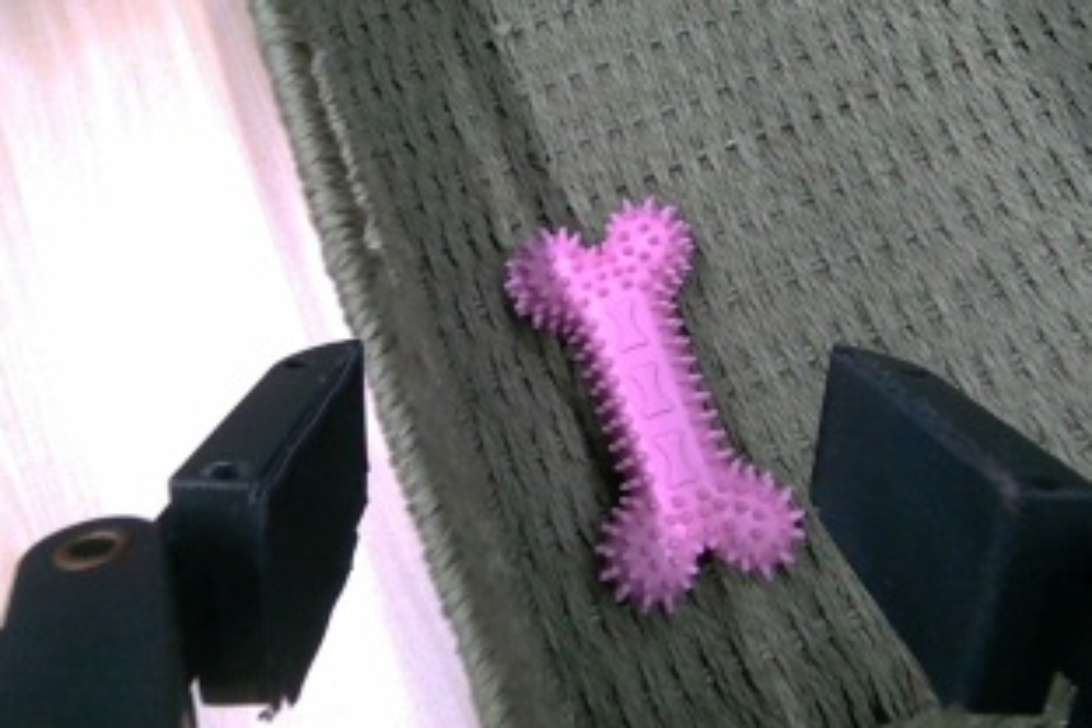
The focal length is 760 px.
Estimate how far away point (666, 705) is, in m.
0.228
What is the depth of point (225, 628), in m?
0.070
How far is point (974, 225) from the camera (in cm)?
25.2
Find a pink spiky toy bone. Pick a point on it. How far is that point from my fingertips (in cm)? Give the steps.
Where the fingertips would meet: pixel (577, 379), depth ≈ 11.2 cm
Pink spiky toy bone: pixel (652, 407), depth ≈ 21.9 cm
Ahead = object depth - fingertip depth = 21.9 - 11.2 = 10.7 cm
Right of the fingertips ≈ 3.0 cm
Down from the fingertips ≈ 1.4 cm
Distance = √(ahead² + right² + down²) = √(10.7² + 3.0² + 1.4²) = 11.2 cm
